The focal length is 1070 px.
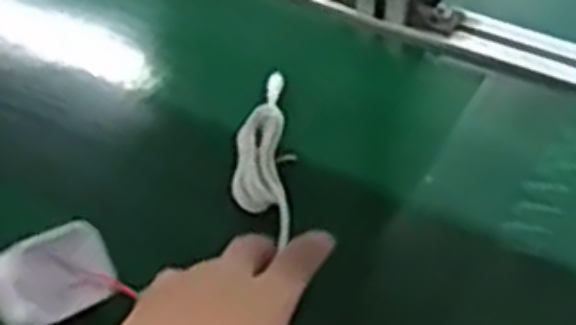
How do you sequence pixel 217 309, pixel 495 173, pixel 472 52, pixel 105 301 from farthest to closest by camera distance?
pixel 472 52 → pixel 495 173 → pixel 105 301 → pixel 217 309

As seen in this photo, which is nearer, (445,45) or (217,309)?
(217,309)

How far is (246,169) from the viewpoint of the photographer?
660 millimetres

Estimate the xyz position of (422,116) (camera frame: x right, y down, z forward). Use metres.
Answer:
(0.093, -0.032, 0.750)

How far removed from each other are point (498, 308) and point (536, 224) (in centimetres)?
9.5

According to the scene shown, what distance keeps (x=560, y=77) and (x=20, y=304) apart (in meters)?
0.397

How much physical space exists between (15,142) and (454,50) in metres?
0.314

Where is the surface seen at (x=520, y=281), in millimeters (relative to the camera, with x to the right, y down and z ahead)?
(126, 65, 590)

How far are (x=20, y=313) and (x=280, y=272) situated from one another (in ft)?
0.457

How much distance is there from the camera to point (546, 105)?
730 millimetres

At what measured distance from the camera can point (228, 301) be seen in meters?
0.508

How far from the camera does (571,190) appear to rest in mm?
681

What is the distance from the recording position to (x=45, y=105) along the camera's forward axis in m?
0.742

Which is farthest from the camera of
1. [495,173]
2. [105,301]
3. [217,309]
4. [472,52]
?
[472,52]

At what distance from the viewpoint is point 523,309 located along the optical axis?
22.71 inches

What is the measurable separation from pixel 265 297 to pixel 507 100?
11.60 inches

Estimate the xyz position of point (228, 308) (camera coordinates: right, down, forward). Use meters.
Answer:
(-0.028, 0.069, 0.504)

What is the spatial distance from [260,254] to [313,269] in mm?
29

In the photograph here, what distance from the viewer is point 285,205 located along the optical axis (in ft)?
2.146

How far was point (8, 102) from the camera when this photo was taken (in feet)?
2.421

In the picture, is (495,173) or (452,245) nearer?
(452,245)

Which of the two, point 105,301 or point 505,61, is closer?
point 105,301

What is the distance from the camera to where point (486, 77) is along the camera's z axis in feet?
2.469
